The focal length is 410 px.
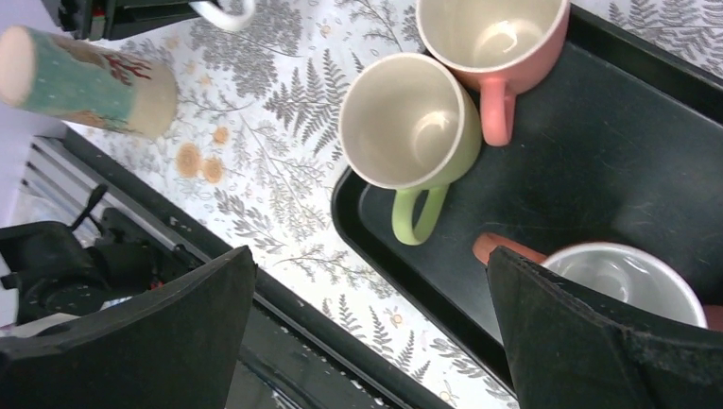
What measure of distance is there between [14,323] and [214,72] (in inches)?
11.85

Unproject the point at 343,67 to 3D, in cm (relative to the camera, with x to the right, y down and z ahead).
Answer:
(-1.6, -12.7, 37.9)

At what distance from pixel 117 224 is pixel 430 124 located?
416mm

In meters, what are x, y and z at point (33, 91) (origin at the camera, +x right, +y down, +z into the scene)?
(-0.290, -0.100, 0.365)

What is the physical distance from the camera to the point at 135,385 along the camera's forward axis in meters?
0.08

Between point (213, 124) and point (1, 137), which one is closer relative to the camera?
point (213, 124)

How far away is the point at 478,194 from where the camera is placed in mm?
322

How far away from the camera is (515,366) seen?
120 mm

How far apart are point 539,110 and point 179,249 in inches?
15.92

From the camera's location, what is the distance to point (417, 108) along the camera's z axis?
31.8 cm

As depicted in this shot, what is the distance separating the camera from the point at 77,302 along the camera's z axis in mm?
390

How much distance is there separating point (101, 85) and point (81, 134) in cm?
21.2

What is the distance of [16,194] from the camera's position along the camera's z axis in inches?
24.96

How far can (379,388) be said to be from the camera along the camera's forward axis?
1.198 feet

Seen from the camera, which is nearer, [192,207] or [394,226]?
[394,226]

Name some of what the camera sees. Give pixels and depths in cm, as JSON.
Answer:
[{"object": "brown mug", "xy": [620, 280], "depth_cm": 26.2}, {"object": "green mug", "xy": [412, 128], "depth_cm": 33.5}, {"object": "teal patterned cup", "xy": [81, 77], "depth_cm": 38.9}, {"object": "pink mug", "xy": [492, 21], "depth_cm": 30.4}, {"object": "black tray", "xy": [629, 134], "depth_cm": 27.5}]

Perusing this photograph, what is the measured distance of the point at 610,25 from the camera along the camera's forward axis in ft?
0.86

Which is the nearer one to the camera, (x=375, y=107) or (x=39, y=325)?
(x=375, y=107)
